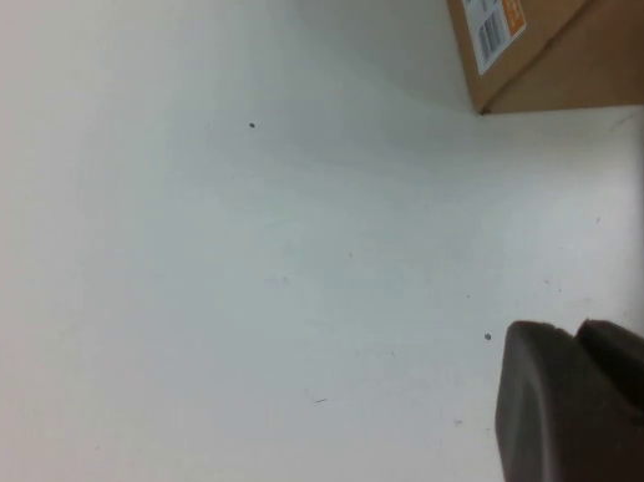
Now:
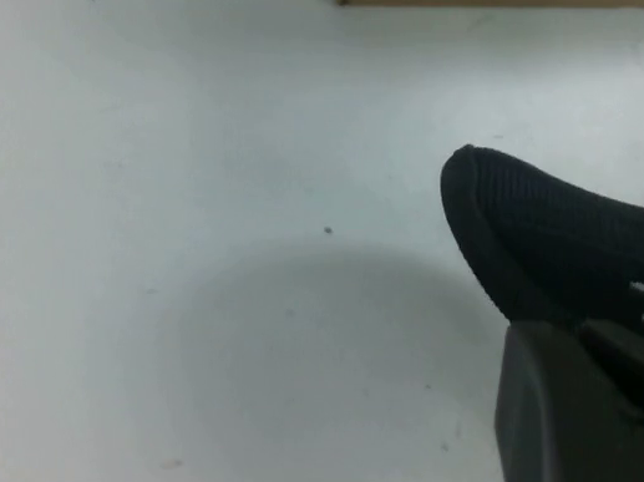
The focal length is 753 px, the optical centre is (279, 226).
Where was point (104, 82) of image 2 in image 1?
[265, 201]
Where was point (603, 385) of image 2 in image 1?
on the gripper
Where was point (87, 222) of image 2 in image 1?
[254, 329]
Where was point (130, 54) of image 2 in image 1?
[287, 173]
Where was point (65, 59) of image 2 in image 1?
[232, 182]
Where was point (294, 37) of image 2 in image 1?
[437, 148]
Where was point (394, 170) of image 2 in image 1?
[545, 270]
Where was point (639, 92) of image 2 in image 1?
out of view
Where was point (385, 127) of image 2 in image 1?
[533, 228]
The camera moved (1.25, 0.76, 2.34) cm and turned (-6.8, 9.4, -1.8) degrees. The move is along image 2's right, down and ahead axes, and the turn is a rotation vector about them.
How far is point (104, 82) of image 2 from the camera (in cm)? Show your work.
Match in image 1: (265, 201)
Lens distortion: small
Without the rotation = (265, 201) rotated by (6.8, -9.4, 1.8) degrees = (141, 107)
Disparity in x = 141 - 104 = 37 px
Pixels from centre = 141 - 279 = -138 px
Depth = (focal length * move right - pixels from centre * move ahead) / disparity = (753 * 1.25 - (-138) * 2.34) / 37 = (941.25 - (-322.92)) / 37 = 1264.17 / 37 = 34.2 cm
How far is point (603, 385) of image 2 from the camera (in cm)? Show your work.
Match in image 1: it moves with the camera, so can't triangulate
Depth ≈ 9.0 cm
